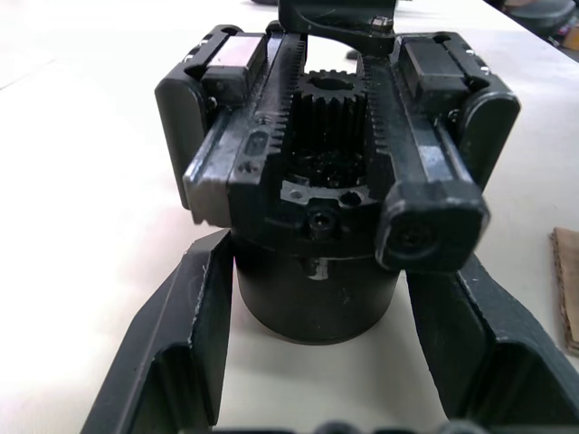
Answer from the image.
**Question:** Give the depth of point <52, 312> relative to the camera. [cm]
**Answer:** 11 centimeters

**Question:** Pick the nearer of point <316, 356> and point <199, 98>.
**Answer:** point <199, 98>

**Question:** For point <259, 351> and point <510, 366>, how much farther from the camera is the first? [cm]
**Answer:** 4 centimeters

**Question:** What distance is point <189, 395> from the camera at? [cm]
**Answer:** 6 centimeters

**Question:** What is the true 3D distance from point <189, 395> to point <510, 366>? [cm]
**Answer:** 5 centimeters

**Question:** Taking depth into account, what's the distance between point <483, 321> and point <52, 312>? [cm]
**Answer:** 11 centimeters

